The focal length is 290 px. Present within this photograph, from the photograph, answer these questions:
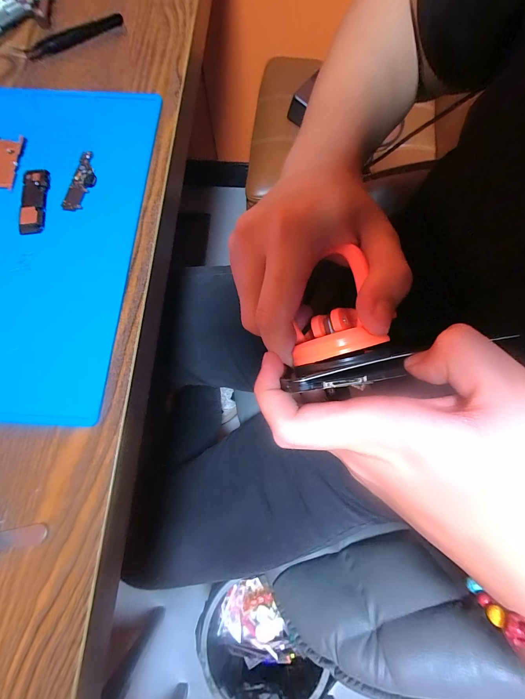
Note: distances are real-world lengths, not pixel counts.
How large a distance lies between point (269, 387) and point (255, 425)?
1.134 feet

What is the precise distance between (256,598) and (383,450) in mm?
750

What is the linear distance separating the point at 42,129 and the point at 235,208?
3.343ft

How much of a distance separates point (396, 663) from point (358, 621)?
51 mm

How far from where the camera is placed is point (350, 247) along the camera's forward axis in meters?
0.154

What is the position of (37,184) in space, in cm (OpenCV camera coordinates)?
(-20.3, -14.9, 26.5)

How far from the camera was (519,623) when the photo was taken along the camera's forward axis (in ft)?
0.437

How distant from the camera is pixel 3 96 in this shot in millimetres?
295

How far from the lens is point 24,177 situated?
0.265 metres

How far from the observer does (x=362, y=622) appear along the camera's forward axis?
0.373 meters

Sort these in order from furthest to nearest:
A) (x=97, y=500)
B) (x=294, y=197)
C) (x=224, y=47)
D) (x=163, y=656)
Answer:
(x=163, y=656), (x=224, y=47), (x=97, y=500), (x=294, y=197)

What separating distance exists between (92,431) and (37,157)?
262 mm

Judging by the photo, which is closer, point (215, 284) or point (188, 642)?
point (215, 284)

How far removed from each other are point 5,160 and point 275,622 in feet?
2.937

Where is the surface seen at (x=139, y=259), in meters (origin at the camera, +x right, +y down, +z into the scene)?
(-0.105, -0.077, 0.250)

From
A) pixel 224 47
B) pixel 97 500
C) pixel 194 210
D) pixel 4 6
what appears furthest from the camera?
pixel 194 210

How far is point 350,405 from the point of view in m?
0.136

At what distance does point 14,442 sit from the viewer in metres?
0.211

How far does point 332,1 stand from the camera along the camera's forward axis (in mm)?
755

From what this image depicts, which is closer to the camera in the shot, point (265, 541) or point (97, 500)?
point (97, 500)

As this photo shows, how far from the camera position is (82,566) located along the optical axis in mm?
192

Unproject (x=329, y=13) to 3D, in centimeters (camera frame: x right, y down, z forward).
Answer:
(17.4, -88.3, 77.1)

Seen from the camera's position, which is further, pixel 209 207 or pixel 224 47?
pixel 209 207
